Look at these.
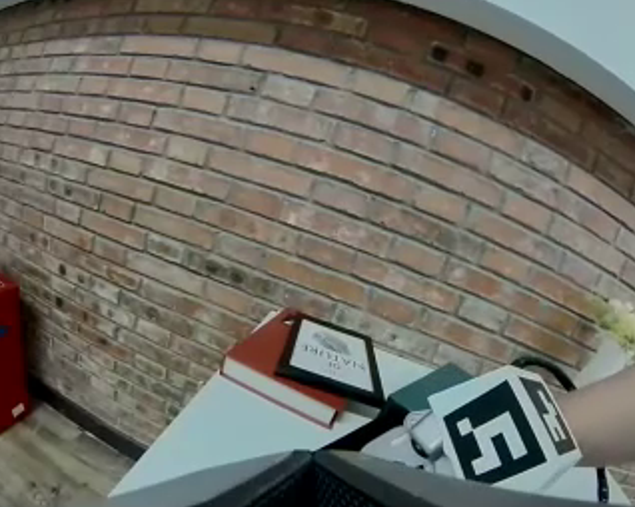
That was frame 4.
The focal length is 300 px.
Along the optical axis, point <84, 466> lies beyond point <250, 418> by 15.5 inches.
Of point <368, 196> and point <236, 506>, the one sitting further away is point <368, 196>.
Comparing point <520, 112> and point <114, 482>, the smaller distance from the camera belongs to point <520, 112>.
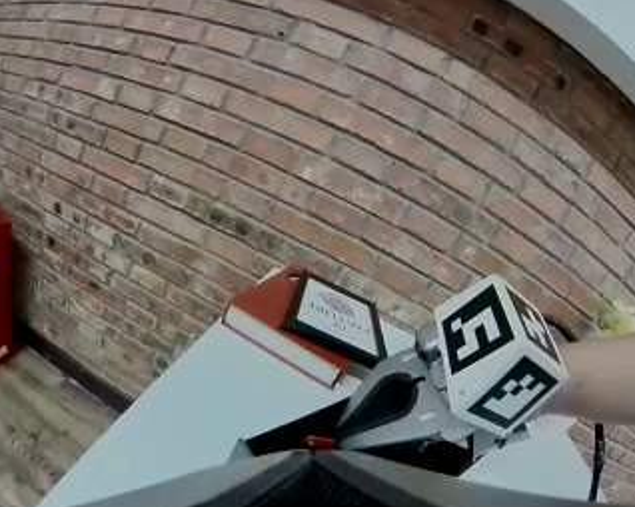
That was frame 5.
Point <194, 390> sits 10.1 inches from the camera.
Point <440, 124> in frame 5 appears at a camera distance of 22.2 inches.
